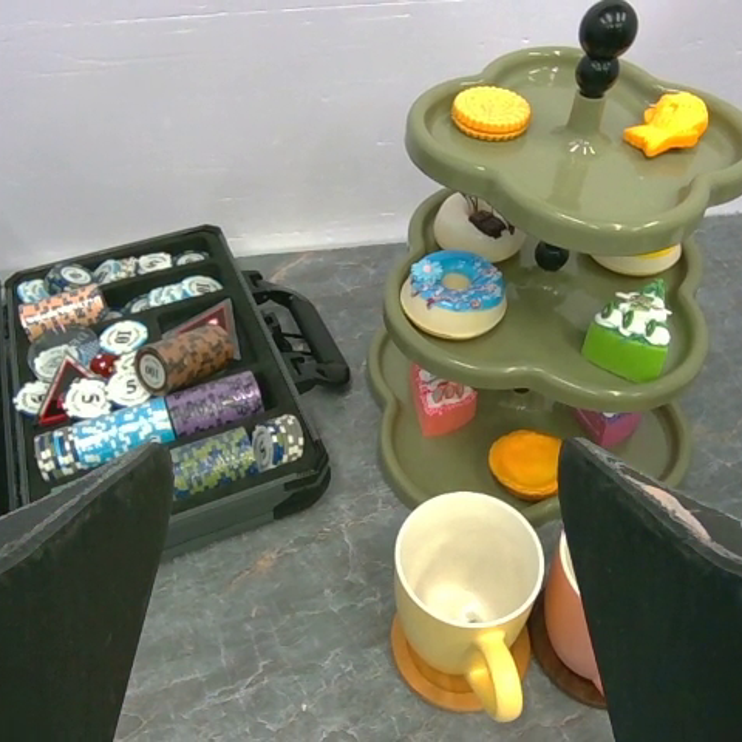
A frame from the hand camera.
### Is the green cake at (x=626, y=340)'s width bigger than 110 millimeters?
no

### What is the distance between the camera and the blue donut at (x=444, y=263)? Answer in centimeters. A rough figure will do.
~45 centimeters

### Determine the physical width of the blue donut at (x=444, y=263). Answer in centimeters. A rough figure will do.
~6 centimeters

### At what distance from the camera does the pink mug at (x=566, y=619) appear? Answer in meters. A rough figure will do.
~0.37 meters

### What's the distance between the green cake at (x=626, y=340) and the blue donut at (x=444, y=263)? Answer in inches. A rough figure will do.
~5 inches

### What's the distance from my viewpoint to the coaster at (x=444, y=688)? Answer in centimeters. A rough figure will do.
~41 centimeters

